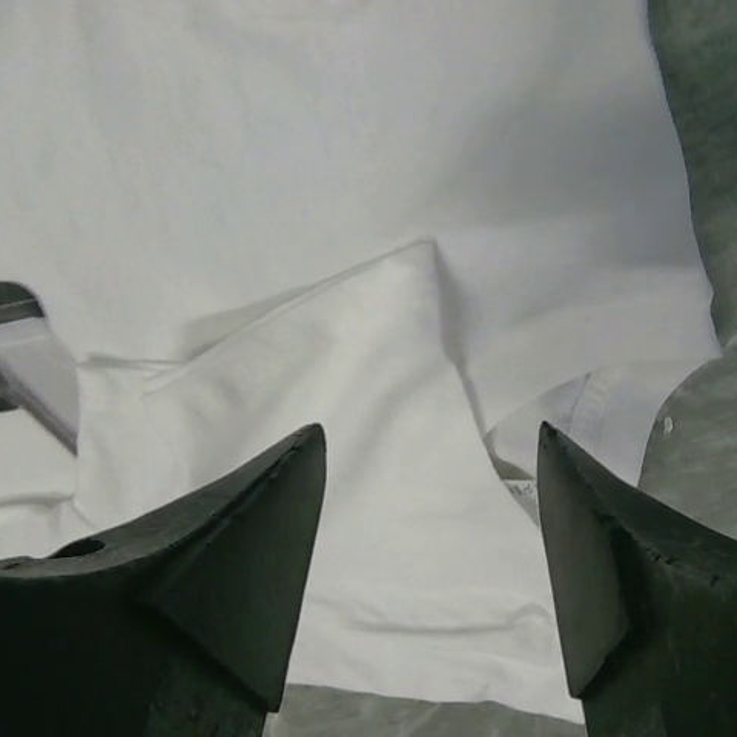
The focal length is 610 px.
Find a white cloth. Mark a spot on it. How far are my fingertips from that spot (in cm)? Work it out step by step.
Where the fingertips would meet: at (427, 441), depth ≈ 14.9 cm
White cloth: at (172, 165), depth ≈ 19.3 cm
Ahead = object depth − fingertip depth = 19.3 − 14.9 = 4.4 cm
Right of the fingertips ≈ -8.4 cm
Down from the fingertips ≈ -8.3 cm
Distance = √(ahead² + right² + down²) = √(4.4² + (-8.4)² + (-8.3)²) = 12.6 cm
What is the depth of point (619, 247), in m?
0.20
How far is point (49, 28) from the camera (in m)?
0.17
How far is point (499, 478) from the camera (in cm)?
25.2
